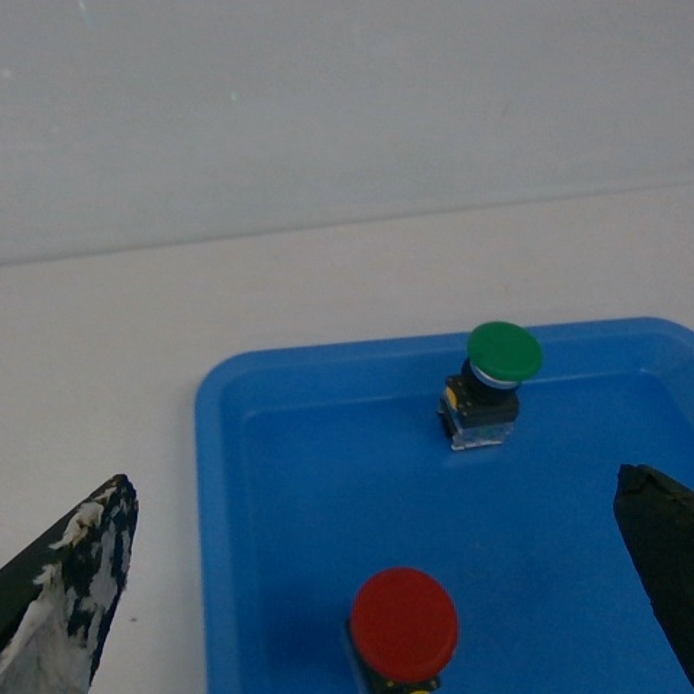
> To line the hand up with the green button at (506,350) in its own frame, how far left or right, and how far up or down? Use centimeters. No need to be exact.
8 centimeters to the right / 7 centimeters down
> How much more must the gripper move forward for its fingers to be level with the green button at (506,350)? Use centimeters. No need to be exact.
18 centimeters
